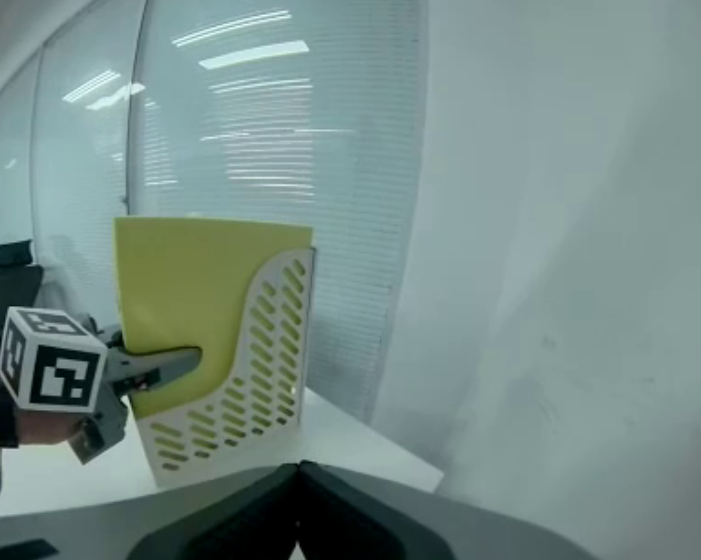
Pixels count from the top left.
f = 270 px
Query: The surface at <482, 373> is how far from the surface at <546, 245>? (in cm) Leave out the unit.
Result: 40.9
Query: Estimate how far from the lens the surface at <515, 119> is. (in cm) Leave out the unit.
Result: 69.3
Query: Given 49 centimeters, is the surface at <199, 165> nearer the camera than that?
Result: no
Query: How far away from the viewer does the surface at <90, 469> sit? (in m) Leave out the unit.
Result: 0.236
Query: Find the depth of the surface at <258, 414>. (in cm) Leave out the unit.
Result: 36.3
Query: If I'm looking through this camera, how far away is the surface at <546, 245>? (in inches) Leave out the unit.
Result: 22.0
